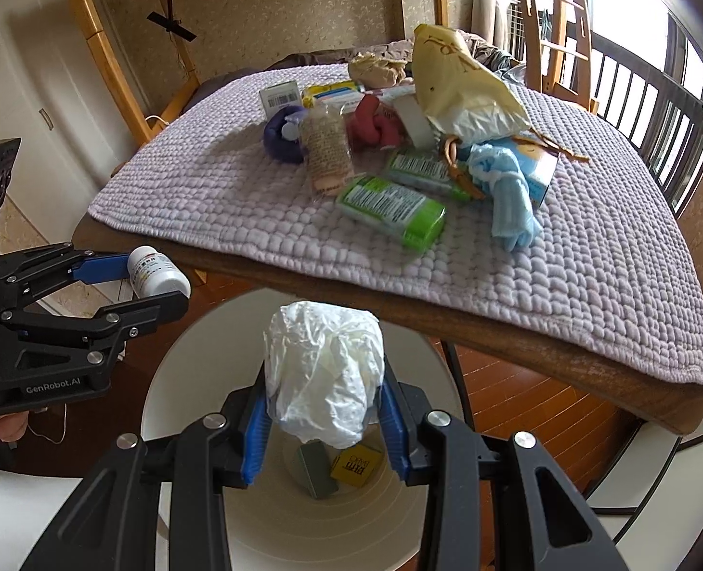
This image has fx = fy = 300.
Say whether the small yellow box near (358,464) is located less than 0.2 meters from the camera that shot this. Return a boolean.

False

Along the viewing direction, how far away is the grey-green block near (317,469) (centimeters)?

38

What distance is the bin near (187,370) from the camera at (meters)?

0.26

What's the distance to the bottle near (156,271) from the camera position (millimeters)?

133

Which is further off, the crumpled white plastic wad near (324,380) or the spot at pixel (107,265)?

spot at pixel (107,265)

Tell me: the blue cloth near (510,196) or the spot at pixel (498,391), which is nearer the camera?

blue cloth near (510,196)

